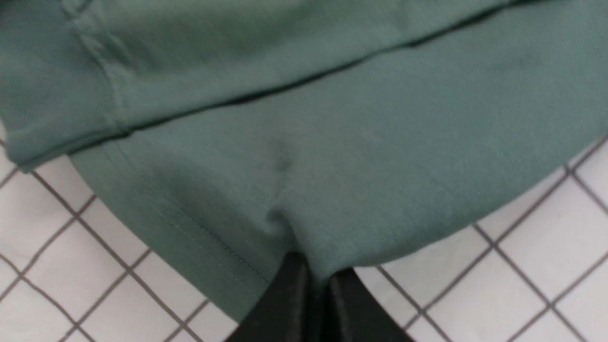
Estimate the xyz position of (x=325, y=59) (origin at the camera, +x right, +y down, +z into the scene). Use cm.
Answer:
(0.9, -5.4, 19.9)

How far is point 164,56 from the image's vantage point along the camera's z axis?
0.203 meters

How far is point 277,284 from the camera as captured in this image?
0.095 m

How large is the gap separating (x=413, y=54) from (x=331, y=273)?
0.126 metres

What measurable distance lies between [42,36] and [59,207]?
8.7 centimetres

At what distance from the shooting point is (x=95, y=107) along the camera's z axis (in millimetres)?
207

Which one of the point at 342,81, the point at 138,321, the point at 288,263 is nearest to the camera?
the point at 288,263

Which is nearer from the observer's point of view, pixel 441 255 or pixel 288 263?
pixel 288 263

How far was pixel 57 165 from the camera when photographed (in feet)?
0.741

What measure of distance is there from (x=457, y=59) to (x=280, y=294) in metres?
0.142

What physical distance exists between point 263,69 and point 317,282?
0.413ft

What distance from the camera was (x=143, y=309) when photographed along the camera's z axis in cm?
23.0

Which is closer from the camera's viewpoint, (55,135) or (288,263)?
(288,263)

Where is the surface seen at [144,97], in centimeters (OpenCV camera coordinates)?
(-7.7, -3.8, 20.6)

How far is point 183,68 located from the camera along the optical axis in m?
0.204

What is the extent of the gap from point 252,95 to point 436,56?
0.278 ft

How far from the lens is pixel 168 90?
20.5 cm

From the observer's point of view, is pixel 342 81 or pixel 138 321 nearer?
pixel 342 81

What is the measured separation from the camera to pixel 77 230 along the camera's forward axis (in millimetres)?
228

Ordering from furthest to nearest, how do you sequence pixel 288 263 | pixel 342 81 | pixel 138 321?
pixel 138 321 → pixel 342 81 → pixel 288 263

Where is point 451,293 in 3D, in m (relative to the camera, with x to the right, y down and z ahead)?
(0.072, 0.058, 0.214)

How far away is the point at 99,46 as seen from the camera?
20.6cm

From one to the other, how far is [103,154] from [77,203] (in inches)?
1.55
